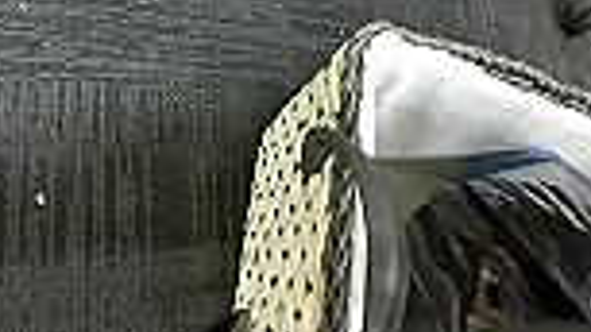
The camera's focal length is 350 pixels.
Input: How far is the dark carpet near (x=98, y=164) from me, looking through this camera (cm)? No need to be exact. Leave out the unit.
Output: 29
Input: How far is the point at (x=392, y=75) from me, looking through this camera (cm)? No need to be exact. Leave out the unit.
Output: 23
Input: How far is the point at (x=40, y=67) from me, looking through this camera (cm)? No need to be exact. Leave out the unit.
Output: 29
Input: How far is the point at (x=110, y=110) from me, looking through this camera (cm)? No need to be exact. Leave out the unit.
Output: 30
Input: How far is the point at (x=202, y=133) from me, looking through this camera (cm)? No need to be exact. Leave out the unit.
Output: 33
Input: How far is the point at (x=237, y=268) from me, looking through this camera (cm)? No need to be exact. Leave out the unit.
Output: 31
